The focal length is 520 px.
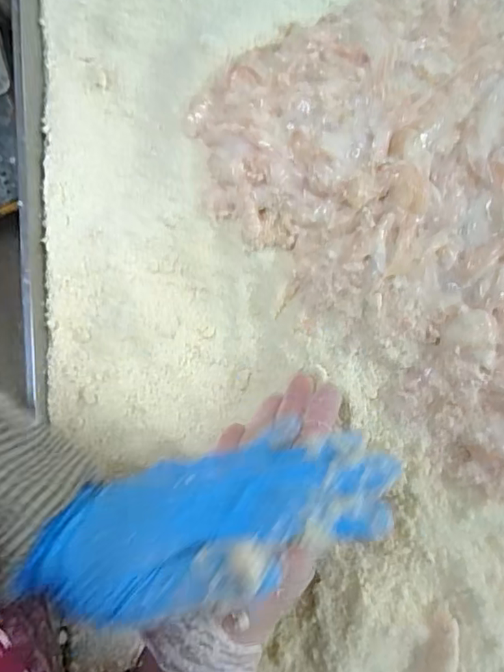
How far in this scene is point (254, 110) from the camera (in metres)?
0.41

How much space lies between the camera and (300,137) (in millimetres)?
400

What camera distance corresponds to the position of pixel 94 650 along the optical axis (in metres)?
0.37

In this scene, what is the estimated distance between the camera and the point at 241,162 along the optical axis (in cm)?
40.7

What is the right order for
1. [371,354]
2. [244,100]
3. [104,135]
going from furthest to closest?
[104,135], [244,100], [371,354]

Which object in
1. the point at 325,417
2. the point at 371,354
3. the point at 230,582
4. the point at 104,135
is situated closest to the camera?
the point at 230,582

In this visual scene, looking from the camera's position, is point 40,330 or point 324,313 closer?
point 324,313

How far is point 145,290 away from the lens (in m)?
0.44

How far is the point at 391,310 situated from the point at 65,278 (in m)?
0.26

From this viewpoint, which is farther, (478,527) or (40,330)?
(40,330)

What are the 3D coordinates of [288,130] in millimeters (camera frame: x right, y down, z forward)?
(30, -155, 405)

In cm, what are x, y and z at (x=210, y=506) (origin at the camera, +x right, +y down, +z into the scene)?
(-2.0, 8.8, 26.7)

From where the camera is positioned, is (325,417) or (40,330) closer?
(325,417)

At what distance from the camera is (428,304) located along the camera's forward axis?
36.8cm

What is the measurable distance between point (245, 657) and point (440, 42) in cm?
43.8

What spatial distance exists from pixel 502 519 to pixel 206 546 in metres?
0.22

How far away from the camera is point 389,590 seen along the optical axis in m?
0.34

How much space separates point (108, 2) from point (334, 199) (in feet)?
0.97

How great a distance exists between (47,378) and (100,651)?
0.20 meters

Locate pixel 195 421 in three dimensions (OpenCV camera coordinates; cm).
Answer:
(-4.2, 6.8, 41.5)

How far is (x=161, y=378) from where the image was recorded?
1.397 ft

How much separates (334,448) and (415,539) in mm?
119

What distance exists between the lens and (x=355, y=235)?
38.7 centimetres
